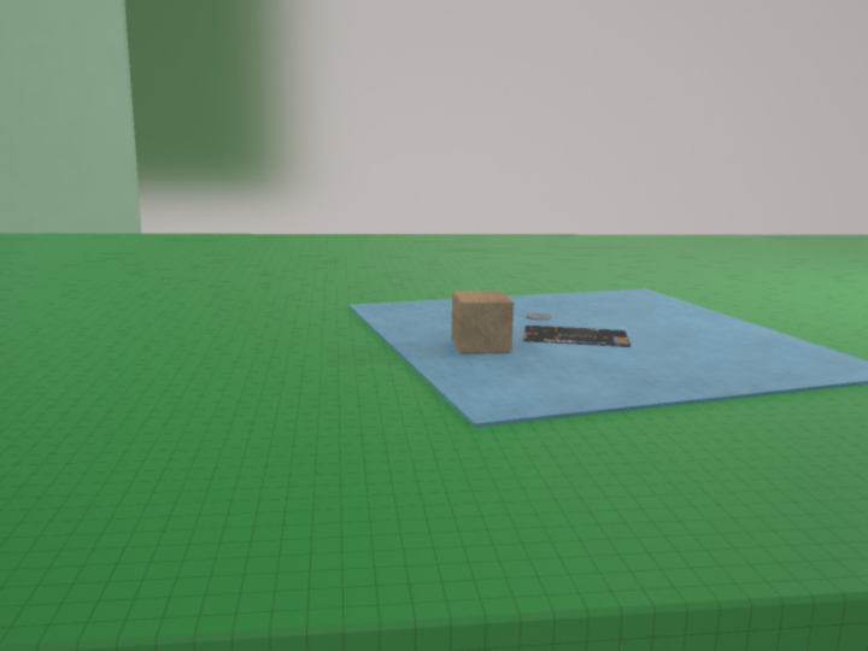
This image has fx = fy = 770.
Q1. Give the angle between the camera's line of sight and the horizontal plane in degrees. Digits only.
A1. 14

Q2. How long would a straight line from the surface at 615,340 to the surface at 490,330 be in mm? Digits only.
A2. 116

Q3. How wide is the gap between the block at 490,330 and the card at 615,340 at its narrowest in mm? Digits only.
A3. 18

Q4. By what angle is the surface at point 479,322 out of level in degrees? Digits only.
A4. 90

